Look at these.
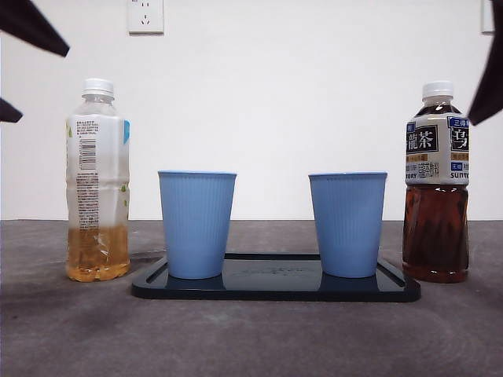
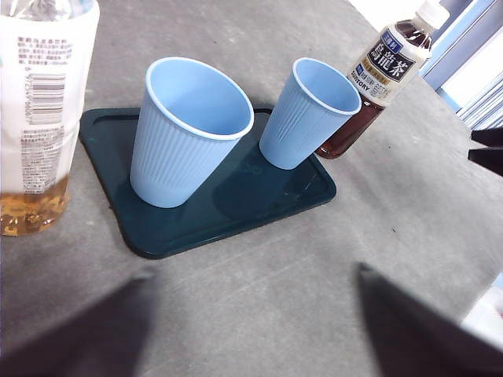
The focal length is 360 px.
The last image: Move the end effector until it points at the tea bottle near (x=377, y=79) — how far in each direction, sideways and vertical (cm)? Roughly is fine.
right 14 centimeters, up 5 centimeters
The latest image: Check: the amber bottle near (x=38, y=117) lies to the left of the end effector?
yes
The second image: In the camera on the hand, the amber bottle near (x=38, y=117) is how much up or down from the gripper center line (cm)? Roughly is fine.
up 4 centimeters
